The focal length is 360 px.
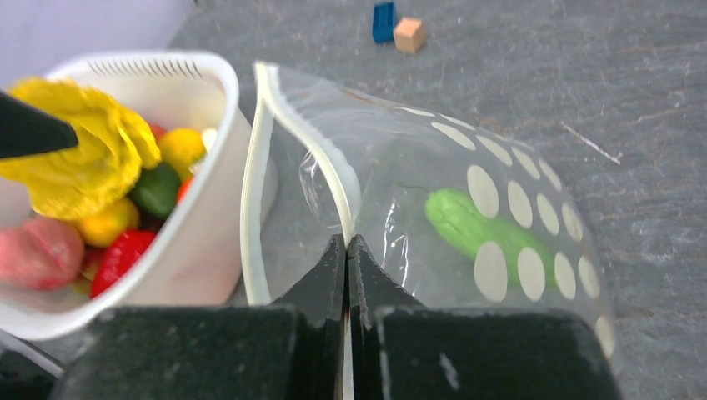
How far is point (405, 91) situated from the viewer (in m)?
0.46

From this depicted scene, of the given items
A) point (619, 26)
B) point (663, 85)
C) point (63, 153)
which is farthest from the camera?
point (619, 26)

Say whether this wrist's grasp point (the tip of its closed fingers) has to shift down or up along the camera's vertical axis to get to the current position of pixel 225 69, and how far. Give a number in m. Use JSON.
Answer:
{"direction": "up", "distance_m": 0.142}

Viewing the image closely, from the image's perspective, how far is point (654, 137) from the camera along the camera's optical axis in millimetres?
342

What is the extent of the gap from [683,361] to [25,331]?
18.77 inches

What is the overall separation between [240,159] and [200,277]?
0.12 m

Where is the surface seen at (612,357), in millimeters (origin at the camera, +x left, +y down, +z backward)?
(-199, 119, -273)

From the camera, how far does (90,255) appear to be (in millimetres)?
385

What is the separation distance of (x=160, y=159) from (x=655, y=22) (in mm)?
584

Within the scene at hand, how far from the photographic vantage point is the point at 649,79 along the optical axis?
1.218ft

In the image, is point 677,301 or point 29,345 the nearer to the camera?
point 677,301

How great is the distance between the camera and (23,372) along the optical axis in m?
0.42

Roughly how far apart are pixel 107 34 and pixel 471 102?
679mm

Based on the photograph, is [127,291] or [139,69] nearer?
[127,291]

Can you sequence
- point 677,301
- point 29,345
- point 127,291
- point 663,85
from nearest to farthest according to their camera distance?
point 127,291 → point 677,301 → point 663,85 → point 29,345

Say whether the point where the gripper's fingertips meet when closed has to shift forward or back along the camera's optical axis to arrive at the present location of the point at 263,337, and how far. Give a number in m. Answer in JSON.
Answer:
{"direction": "back", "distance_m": 0.118}

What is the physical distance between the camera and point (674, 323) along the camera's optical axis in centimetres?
27.2

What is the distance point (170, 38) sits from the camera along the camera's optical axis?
71.3 centimetres

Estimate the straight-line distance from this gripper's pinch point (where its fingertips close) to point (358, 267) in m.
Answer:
0.04

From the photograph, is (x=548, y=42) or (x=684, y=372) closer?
(x=684, y=372)

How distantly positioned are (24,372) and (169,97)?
0.36 m

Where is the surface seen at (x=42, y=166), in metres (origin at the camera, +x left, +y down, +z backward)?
(0.290, -0.033, -0.335)

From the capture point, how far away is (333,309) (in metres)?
0.08

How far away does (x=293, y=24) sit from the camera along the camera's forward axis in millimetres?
608

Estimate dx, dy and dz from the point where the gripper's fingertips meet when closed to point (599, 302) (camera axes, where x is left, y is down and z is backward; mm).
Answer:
(-201, 65, -139)

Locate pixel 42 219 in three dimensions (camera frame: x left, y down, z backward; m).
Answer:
(0.301, 0.018, -0.347)

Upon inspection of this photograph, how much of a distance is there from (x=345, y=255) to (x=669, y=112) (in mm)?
401
